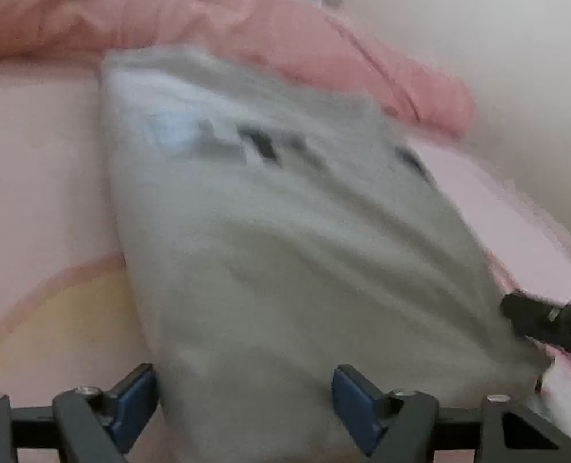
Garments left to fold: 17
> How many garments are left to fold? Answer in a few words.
17 garments
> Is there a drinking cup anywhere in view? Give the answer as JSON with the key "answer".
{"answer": "no"}
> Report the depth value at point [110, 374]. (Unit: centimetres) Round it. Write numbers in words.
Sixteen centimetres
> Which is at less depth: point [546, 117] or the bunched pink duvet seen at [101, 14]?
The bunched pink duvet seen at [101, 14]
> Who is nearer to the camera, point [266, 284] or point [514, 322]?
Point [266, 284]
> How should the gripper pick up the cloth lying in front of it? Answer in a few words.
Pinch an edge and lift slowly.
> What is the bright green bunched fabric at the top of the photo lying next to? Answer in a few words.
It's pink, not green; it's beside a garment.
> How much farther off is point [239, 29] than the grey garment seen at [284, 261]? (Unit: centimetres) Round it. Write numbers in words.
Fifty-one centimetres
